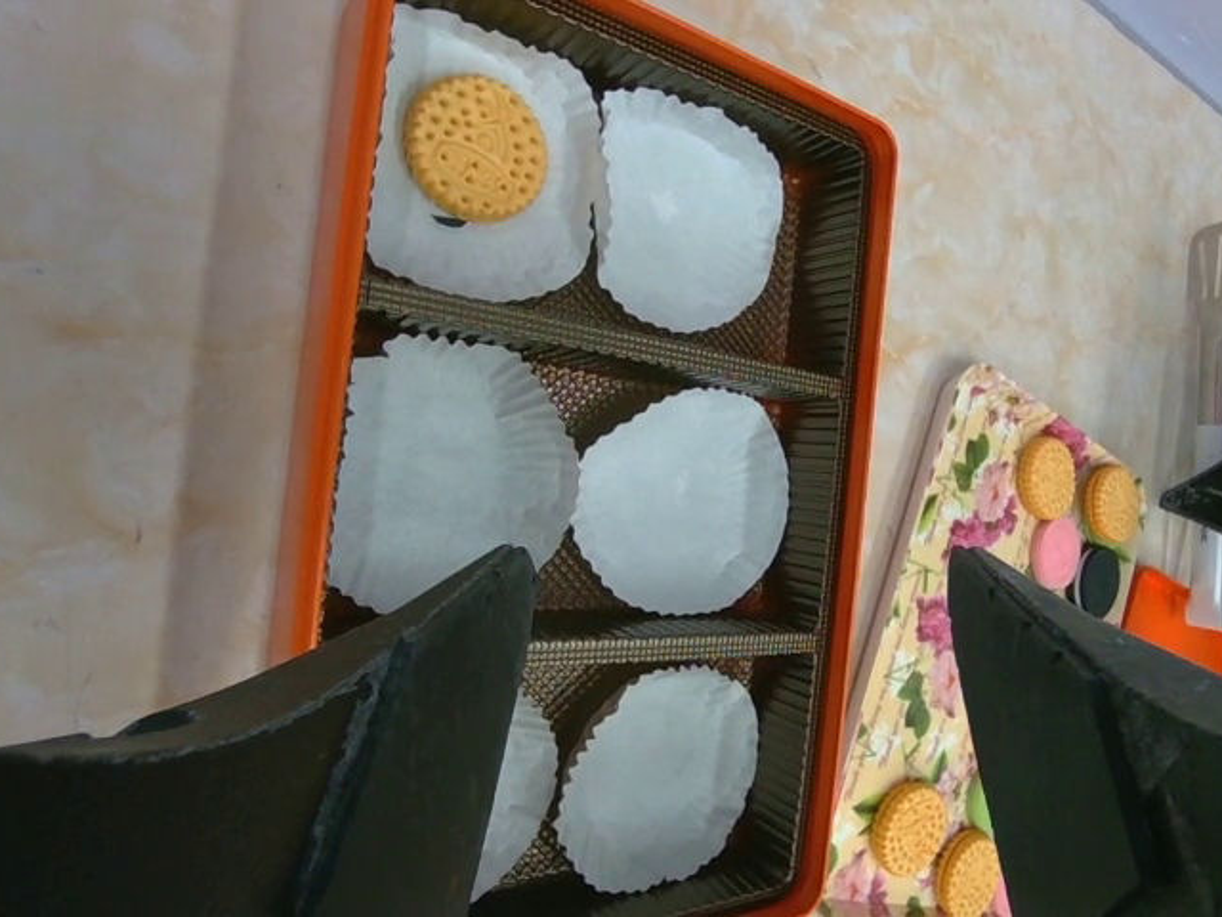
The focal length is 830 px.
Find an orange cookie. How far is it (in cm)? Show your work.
Position in the image: (472, 134)
Endpoints: (475, 77), (475, 220)
Size in the image = 220 − 77 = 143 px
Physical size ≈ 4.7 cm
Depth = focal length × physical size / size in the image = 830 × 4.7 / 143 = 27.3 cm
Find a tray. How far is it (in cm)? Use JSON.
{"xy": [686, 62], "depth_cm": 29.4}
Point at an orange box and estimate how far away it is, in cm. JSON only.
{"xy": [631, 46], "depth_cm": 28.4}
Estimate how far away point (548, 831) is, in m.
0.304
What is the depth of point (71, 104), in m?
0.227
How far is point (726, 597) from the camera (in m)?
0.344
